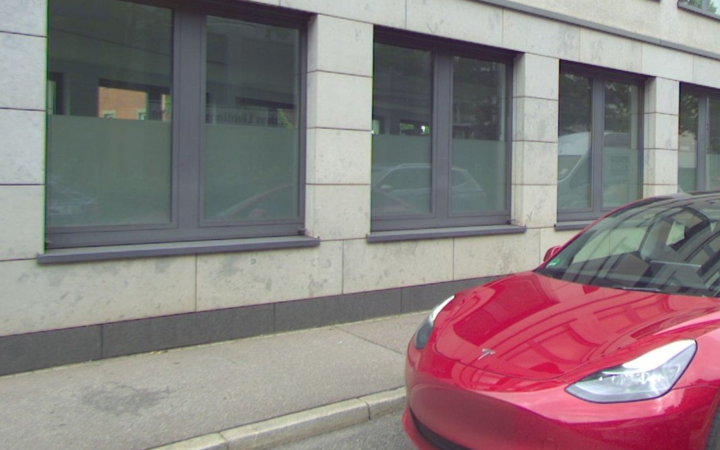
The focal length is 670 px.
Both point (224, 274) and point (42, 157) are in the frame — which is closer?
point (42, 157)

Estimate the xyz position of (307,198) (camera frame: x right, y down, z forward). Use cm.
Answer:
(-47, -24, 633)

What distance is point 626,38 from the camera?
845 cm

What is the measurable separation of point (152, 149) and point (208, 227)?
2.50 feet

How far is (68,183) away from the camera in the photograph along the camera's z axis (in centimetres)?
541

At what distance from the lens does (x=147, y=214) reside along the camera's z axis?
5685 mm

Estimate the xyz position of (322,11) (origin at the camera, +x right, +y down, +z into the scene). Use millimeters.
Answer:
(-332, -1882, 6112)

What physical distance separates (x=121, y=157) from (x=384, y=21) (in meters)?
2.64

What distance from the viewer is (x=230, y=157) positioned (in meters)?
6.02

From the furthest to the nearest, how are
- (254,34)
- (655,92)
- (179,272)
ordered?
(655,92) > (254,34) > (179,272)

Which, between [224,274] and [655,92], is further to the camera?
[655,92]

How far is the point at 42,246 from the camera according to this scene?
5.22 meters

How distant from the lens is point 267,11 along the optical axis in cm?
603

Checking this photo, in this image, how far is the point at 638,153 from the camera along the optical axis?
9272 mm

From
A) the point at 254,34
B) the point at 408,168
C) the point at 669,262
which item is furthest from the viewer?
the point at 254,34

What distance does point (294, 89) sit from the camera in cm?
629

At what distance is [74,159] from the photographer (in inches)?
213

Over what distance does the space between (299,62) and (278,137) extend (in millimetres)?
705

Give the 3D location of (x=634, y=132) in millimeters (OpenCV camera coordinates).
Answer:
(4013, -1297, 9301)

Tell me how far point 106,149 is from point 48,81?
0.62 m

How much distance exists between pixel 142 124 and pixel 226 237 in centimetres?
111

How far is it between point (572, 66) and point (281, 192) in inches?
168

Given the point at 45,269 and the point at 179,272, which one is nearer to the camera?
the point at 45,269
